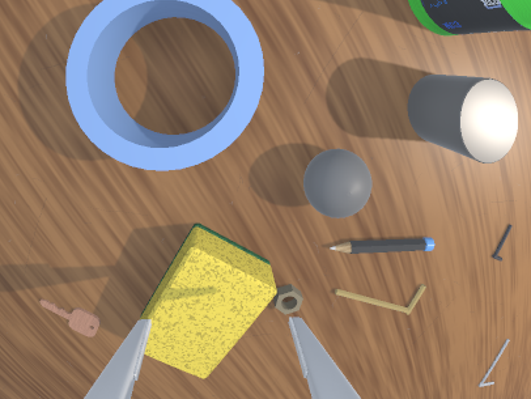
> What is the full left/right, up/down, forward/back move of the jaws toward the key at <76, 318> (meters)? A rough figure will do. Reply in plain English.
The displacement from the fingertips to the key at <76, 318> in the end-effector frame is 0.12m left, 0.06m down and 0.08m forward.
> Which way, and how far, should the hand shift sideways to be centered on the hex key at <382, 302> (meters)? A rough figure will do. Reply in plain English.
Centering the tool tip on the hex key at <382, 302> calls for a sideways translation of 0.14m right.
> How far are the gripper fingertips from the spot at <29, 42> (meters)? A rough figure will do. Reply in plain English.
The distance from the fingertips to the spot at <29, 42> is 0.22m.
